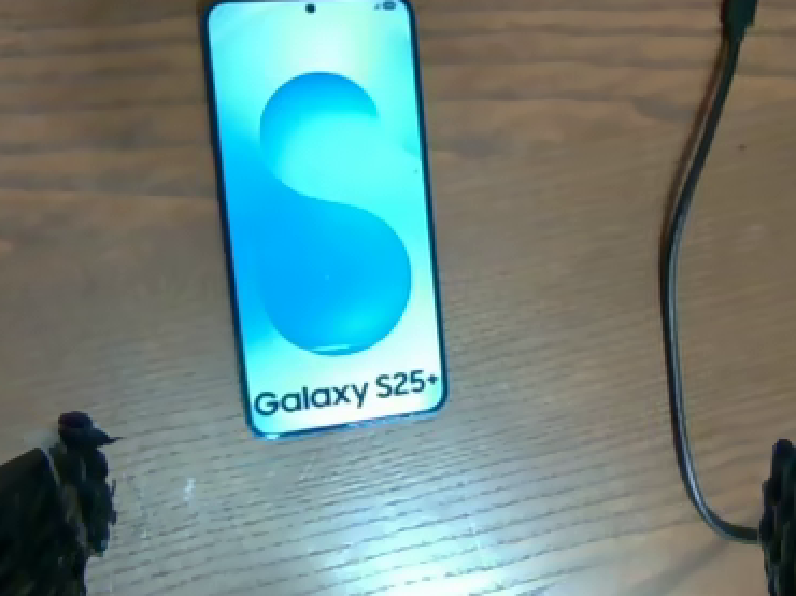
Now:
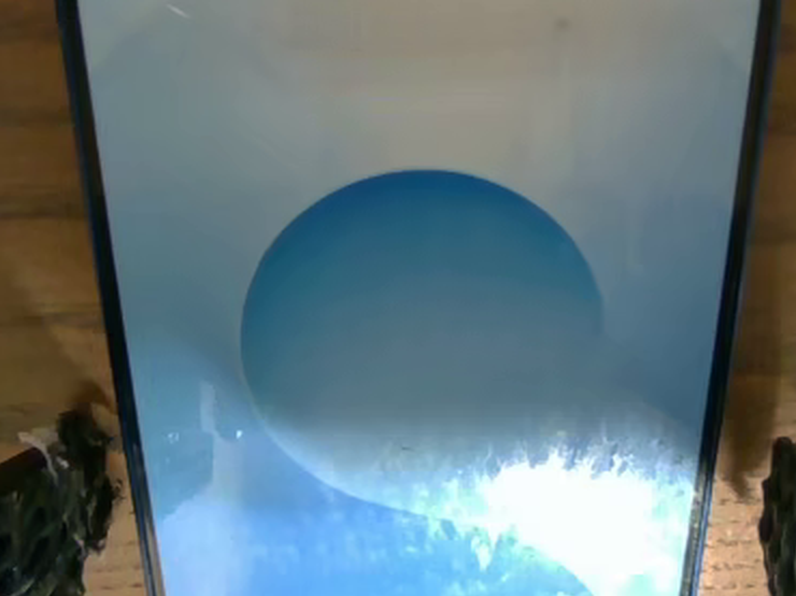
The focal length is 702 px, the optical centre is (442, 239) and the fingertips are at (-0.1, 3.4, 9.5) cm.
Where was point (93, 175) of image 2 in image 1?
[210, 85]
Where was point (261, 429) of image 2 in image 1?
[270, 168]
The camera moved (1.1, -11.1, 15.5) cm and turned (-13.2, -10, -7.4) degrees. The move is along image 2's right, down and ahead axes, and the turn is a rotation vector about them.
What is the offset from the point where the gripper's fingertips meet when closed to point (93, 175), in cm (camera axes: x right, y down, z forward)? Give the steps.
In image 1: (210, 85)
Lens distortion: small
Corrected for the turn = (210, 85) rotated by (13.2, 10, 7.4) degrees = (359, -110)
Parallax in y = -110 − 175 = -285 px
Pixels from centre = -110 − 239 = -349 px
Depth = (focal length × move down − pixels from centre × move ahead) ÷ parallax = (702 × (-11.1) − (-349) × 15.5) ÷ (-285) = (-7792.2 − (-5409.5)) ÷ (-285) = -2382.7 ÷ (-285) = 8.4 cm
Right of the camera = (x − centre x) × depth ÷ focal length = (93 − 442) × 8.4 ÷ 702 = -4.2 cm
Down from the camera = (y − centre y) × depth ÷ focal length = (175 − 239) × 8.4 ÷ 702 = -0.8 cm
Offset = (right, down, depth) − fingertips = (-4.2, -0.8, 8.4) − (-0.1, 3.4, 9.5) = (-4.1, -4.2, -1.1) cm
Is that point where the fingertips would close? no
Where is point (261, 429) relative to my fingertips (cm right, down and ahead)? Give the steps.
In image 1: (270, 168)
Lens distortion: small
Corrected for the turn = (270, 168) rotated by (13.2, 10, 7.4) degrees = (412, -13)
Parallax in y = -13 − 429 = -442 px
Pixels from centre = -13 − 239 = -252 px
Depth = (focal length × move down − pixels from centre × move ahead) ÷ parallax = (702 × (-11.1) − (-252) × 15.5) ÷ (-442) = (-7792.2 − (-3906)) ÷ (-442) = -3886.2 ÷ (-442) = 8.8 cm
Right of the camera = (x − centre x) × depth ÷ focal length = (261 − 442) × 8.8 ÷ 702 = -2.3 cm
Down from the camera = (y − centre y) × depth ÷ focal length = (429 − 239) × 8.8 ÷ 702 = 2.4 cm
Offset = (right, down, depth) − fingertips = (-2.3, 2.4, 8.8) − (-0.1, 3.4, 9.5) = (-2.2, -1.0, -0.7) cm
Is that point where the fingertips would close? maybe
